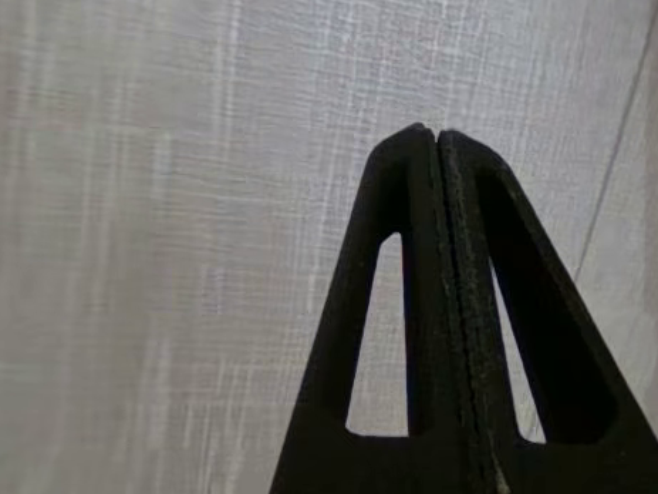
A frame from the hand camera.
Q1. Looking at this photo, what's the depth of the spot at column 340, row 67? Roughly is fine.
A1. 0.22 m.

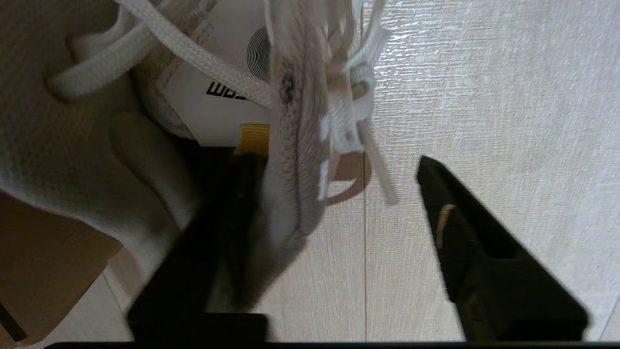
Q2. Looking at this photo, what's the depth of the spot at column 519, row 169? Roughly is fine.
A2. 0.20 m.

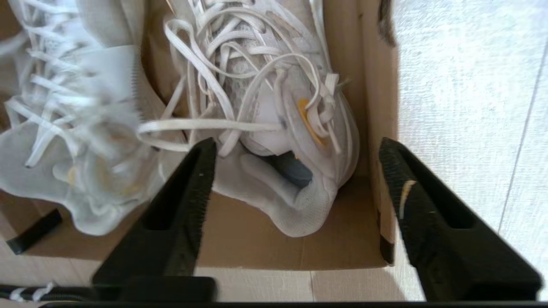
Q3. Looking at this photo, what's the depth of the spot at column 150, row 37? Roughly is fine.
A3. 0.24 m.

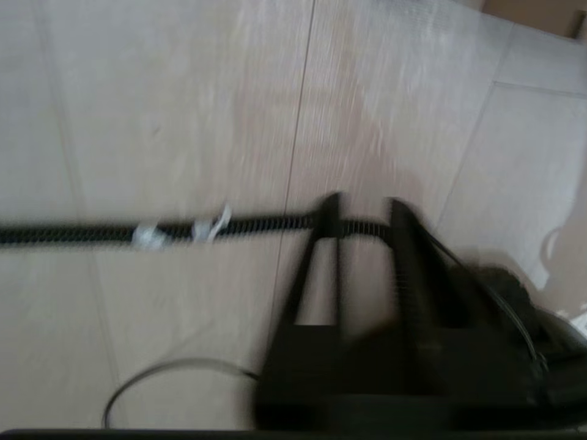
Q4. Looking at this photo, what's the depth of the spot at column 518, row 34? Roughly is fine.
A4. 0.36 m.

